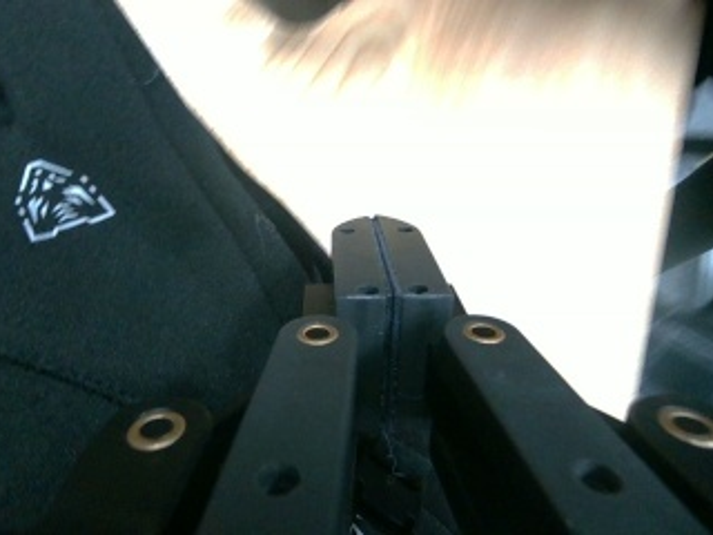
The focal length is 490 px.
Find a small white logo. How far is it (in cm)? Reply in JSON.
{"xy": [61, 201], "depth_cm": 9.8}
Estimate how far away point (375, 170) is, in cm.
13.4
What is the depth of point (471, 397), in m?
0.066
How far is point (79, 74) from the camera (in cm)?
10.4
